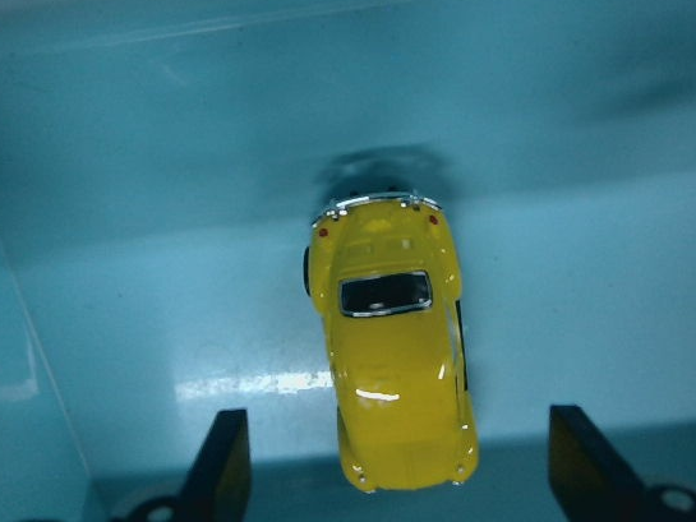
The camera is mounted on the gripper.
Set the gripper width for the car seen at (382, 272): how wide is it?
[a] 20 millimetres
[b] 40 millimetres
[c] 159 millimetres
[d] 80 millimetres
b
Give me the depth of the car seen at (382, 272).
[a] 164 millimetres
[b] 95 millimetres
[c] 283 millimetres
a
